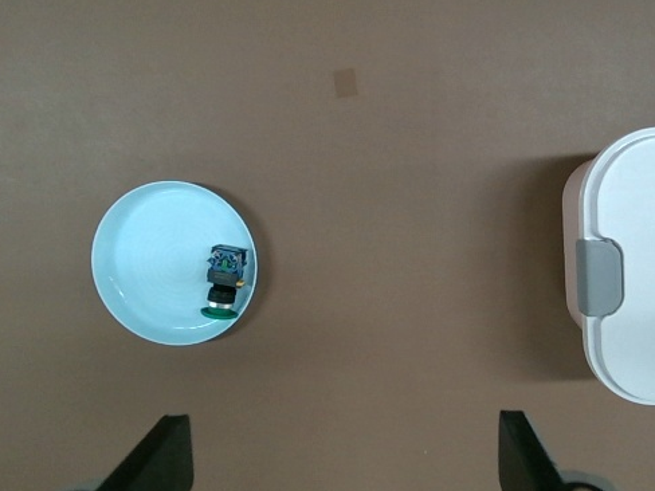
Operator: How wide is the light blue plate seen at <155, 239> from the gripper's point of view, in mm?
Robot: The estimated width of the light blue plate seen at <155, 239> is 184 millimeters.
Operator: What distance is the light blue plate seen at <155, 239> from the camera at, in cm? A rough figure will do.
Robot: Relative to the camera, the light blue plate seen at <155, 239> sits at a depth of 59 centimeters.
